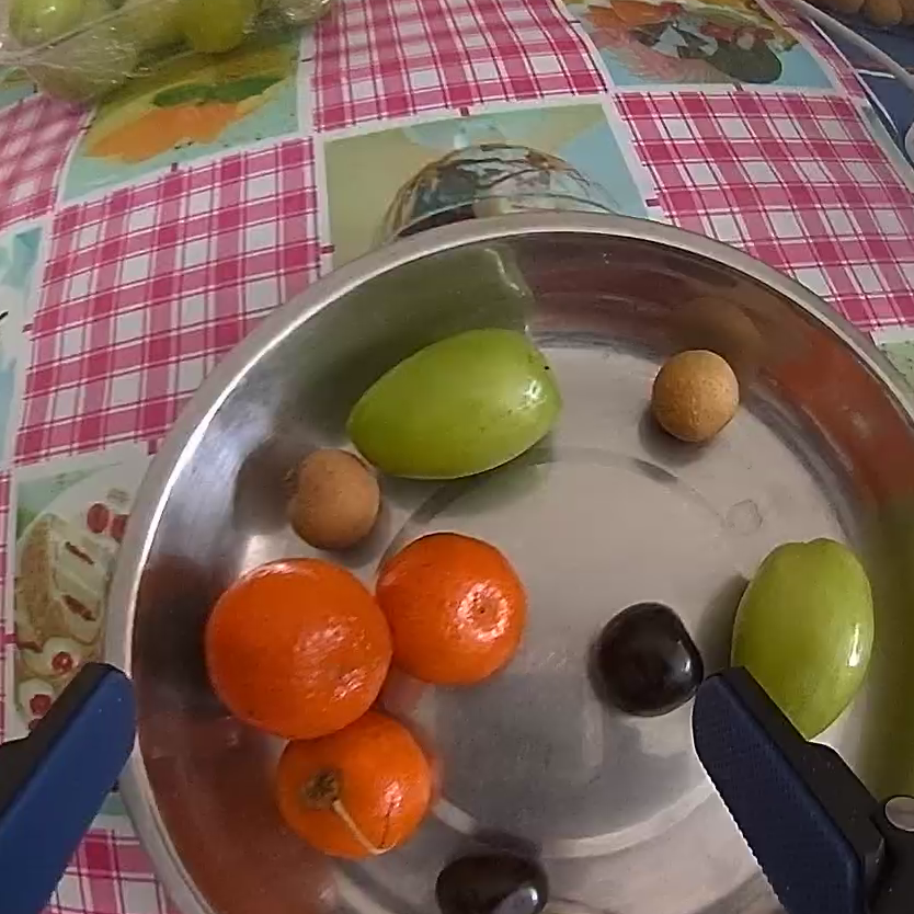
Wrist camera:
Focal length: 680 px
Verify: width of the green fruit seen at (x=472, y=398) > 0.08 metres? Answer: no
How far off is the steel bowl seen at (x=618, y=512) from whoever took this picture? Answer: approximately 0.184 metres
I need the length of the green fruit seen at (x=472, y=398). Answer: approximately 0.053 metres
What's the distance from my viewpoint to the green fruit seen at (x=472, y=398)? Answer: approximately 0.167 metres
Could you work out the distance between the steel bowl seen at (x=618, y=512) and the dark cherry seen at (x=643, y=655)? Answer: approximately 0.048 metres
